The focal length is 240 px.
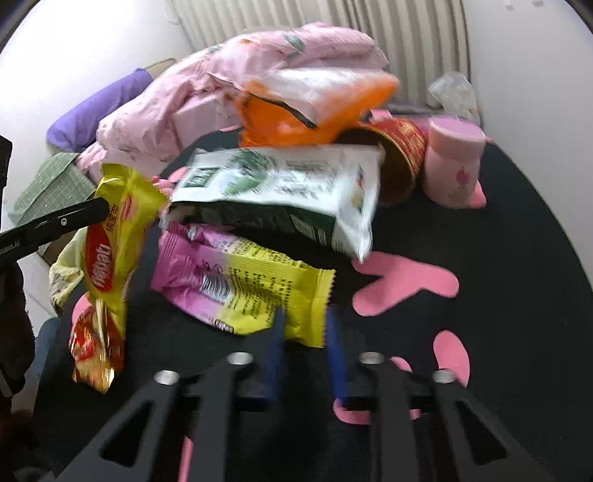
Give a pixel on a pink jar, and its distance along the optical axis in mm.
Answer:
(453,166), 150 mm

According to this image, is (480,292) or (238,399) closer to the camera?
(238,399)

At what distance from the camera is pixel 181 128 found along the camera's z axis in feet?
1.913

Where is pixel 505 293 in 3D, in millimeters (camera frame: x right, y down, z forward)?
(137, 33, 112)

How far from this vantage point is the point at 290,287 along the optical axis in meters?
0.126

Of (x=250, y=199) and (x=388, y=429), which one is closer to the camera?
(x=388, y=429)

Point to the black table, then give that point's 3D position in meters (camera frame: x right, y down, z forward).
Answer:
(498, 240), at (0.158, -0.002, 0.141)

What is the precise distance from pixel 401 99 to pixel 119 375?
235.4 cm

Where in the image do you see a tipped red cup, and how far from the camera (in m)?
(400,154), 0.149 m

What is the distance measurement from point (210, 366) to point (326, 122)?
165 millimetres

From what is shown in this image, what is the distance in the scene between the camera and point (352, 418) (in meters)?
0.091

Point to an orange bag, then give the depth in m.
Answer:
(303, 119), 0.136 m

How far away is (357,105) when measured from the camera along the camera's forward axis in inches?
5.57

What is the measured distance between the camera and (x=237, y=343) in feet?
0.429

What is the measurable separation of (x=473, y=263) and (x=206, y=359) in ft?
0.612

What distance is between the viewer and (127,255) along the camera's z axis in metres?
0.145

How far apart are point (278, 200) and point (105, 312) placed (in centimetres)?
14.5

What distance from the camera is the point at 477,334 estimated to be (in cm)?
10.2

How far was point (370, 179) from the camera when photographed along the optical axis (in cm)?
13.9

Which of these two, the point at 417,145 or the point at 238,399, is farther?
the point at 417,145

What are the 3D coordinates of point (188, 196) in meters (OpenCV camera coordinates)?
(-0.077, -0.032, 0.160)

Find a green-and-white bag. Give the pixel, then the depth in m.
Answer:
(279, 181), 0.146 m

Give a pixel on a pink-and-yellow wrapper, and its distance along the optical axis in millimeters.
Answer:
[240, 279], 140 millimeters
